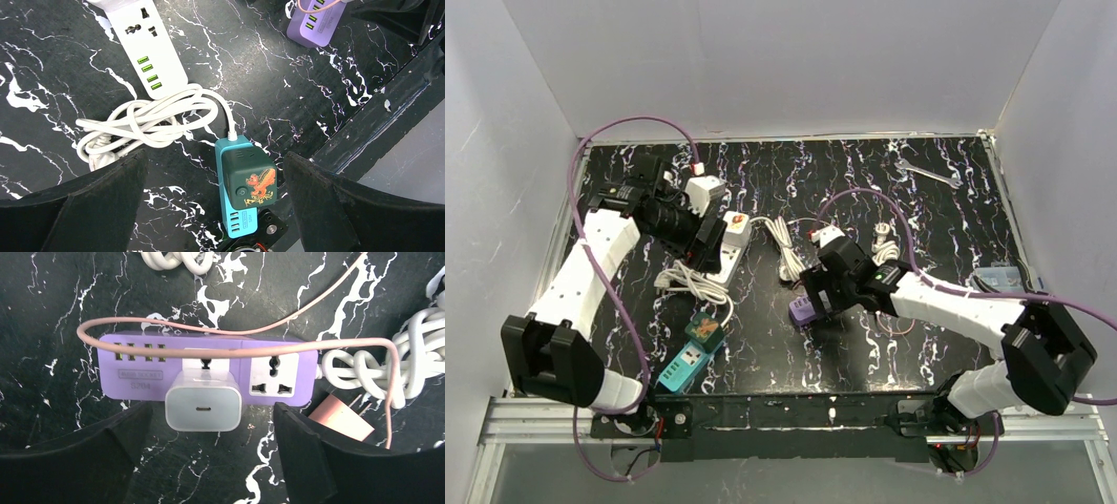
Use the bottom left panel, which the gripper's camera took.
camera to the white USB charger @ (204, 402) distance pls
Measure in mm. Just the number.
127
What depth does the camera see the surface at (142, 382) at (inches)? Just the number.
6.6
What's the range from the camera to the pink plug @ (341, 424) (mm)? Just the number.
182
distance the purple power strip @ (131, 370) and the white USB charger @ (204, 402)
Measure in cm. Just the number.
7.1
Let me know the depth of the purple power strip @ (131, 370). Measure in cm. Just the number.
16.5
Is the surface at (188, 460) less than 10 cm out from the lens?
No.
